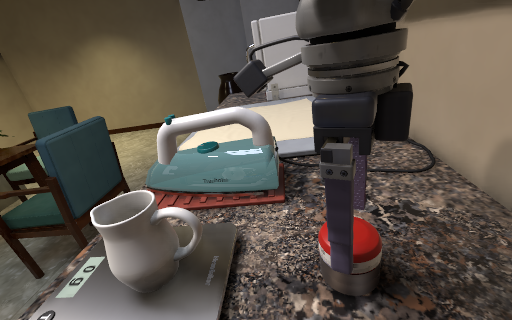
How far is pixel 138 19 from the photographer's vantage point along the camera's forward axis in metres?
4.039

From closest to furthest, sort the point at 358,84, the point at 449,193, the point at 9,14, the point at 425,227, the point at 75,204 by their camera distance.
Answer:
the point at 358,84
the point at 425,227
the point at 449,193
the point at 75,204
the point at 9,14

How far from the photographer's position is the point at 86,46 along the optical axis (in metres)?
4.302

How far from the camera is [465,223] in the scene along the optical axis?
309 mm

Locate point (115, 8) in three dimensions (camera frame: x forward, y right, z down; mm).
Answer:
(3996, -2327, -2510)

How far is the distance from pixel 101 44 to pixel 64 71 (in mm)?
985

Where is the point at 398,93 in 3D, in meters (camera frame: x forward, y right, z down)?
(0.160, 0.095, -0.044)

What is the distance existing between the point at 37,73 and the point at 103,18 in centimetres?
182.7

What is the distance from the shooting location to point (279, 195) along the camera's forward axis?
0.418m

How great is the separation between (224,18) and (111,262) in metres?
3.679

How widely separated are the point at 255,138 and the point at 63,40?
18.287 ft

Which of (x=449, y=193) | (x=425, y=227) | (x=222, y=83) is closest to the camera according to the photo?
(x=425, y=227)

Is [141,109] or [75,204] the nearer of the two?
[75,204]

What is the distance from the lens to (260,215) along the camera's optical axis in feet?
1.285

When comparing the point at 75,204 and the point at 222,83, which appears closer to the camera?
the point at 75,204

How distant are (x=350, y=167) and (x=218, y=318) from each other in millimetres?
195

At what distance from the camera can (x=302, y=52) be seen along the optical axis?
0.173 m

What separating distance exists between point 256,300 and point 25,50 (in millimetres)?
6317

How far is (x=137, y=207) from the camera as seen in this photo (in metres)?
0.286

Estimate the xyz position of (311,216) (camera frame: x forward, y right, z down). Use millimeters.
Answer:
(369, 85, 86)

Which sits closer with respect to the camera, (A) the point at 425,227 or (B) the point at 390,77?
(B) the point at 390,77

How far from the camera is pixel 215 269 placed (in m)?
0.286

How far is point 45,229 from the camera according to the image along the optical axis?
4.749ft
